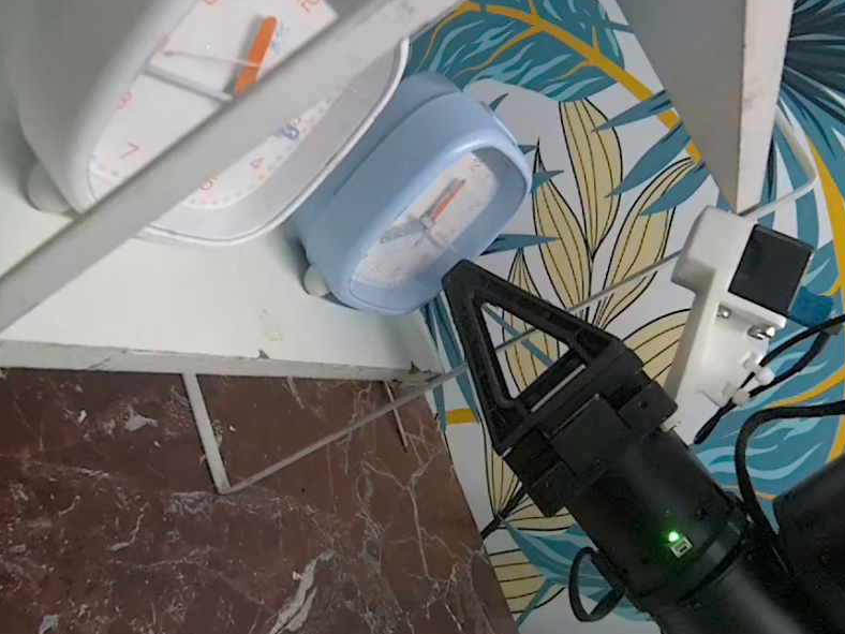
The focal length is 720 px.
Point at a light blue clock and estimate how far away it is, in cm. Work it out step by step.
Pixel: (428, 188)
Edge pixels: (337, 299), (489, 110)
Apparent size = √((489 - 337)² + (299 - 110)²) = 243 px
True size ≈ 9.3 cm
Distance = focal length × true size / apparent size = 720 × 9.3 / 243 = 27.6 cm
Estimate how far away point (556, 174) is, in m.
0.828
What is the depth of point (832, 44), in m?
0.710
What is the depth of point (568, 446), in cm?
27.9
